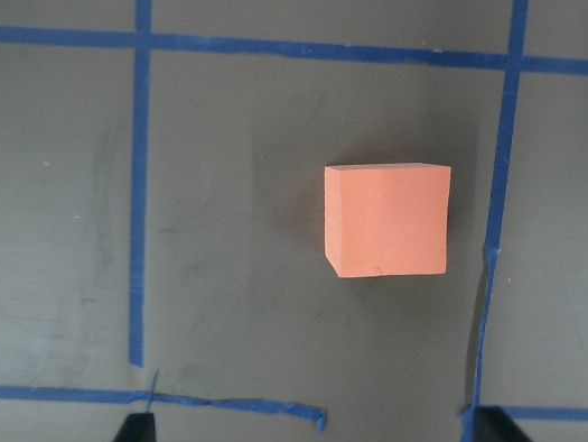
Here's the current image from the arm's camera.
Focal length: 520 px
Operator: Quick check: how far is the surface at (28, 390) from the surface at (147, 143)? Tell me briefly.
Robot: About 19.3 cm.
Operator: Can you estimate how far the surface at (232, 110) is from the surface at (462, 70)? Answer in a sentence.
Robot: It comes to 14.9 cm.
Operator: does the surface at (118, 122) exceed 20 cm in distance from the camera
Robot: yes
